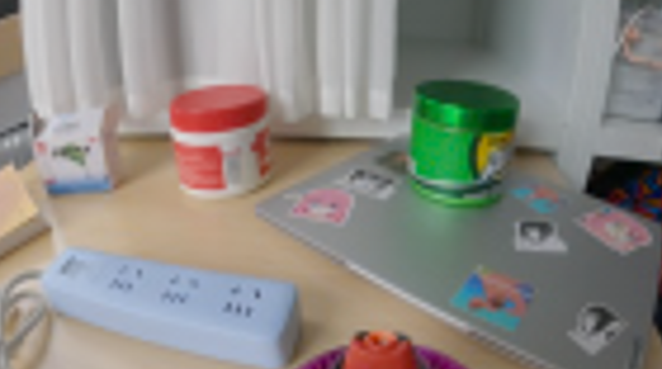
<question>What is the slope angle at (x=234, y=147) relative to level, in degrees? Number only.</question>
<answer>87</answer>
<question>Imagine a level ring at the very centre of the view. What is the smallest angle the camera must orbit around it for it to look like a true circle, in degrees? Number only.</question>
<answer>61</answer>
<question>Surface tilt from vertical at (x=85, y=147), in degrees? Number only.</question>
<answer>5</answer>
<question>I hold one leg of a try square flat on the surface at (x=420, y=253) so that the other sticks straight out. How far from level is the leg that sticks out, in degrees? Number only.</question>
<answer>90</answer>
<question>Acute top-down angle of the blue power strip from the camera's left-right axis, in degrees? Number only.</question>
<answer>10</answer>
